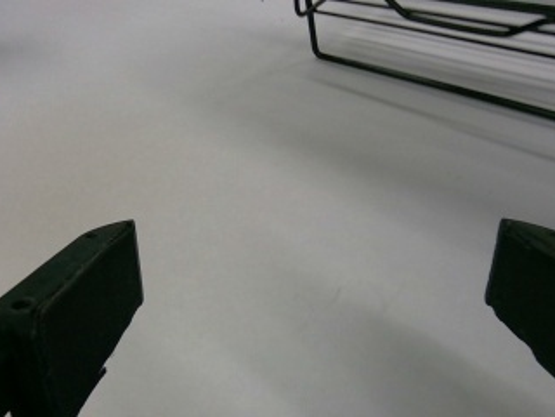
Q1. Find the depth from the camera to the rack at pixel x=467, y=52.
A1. 237 millimeters.

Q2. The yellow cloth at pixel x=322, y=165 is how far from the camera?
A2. I don't see any yellow cloth in this image.

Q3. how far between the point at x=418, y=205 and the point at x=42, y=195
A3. 211 millimeters.

